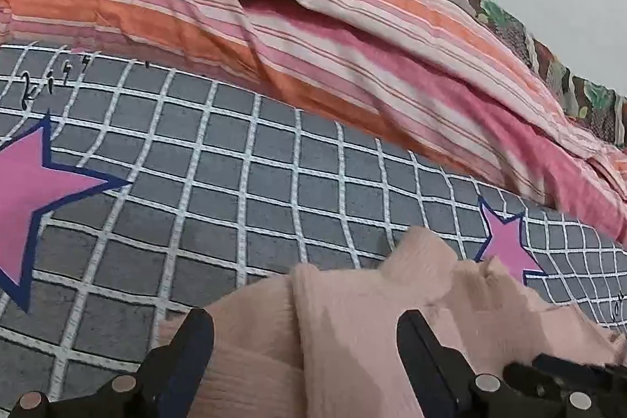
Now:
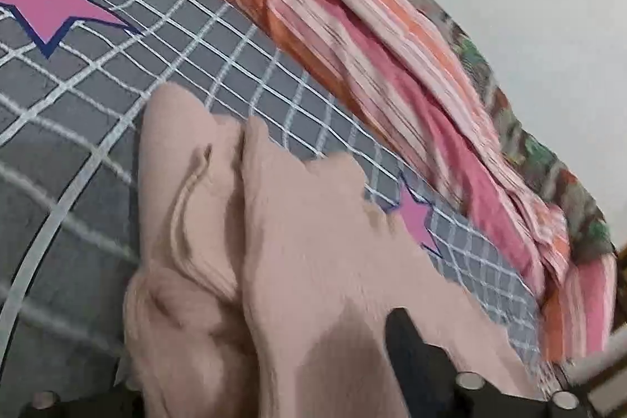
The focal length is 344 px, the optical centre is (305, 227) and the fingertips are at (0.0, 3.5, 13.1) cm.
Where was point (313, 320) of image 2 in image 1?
out of view
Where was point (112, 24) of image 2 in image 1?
[87, 193]
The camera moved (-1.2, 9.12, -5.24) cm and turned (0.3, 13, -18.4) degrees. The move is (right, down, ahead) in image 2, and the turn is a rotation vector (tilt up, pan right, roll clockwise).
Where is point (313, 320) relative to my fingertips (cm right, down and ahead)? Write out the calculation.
Match in image 1: out of view, so can't triangulate
Estimated depth ≈ 11.3 cm
Right of the camera = (x - centre x) × depth / focal length = (313 - 305) × 11.3 / 344 = 0.3 cm
Down from the camera = (y - centre y) × depth / focal length = (320 - 227) × 11.3 / 344 = 3.1 cm
Offset = (right, down, depth) - fingertips = (0.3, 3.1, 11.3) - (0.0, 3.5, 13.1) = (0.3, -0.4, -1.8) cm
Between the fingers? yes
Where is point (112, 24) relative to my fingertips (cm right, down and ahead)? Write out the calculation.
Match in image 1: (87, 193)
Lens distortion: too large to triangulate
Estimated depth ≈ 20.9 cm
Right of the camera ≈ -15.6 cm
Down from the camera ≈ -16.3 cm
Offset = (right, down, depth) - fingertips = (-15.6, -16.3, 20.9) - (0.0, 3.5, 13.1) = (-15.6, -19.8, 7.8) cm
Between the fingers? no
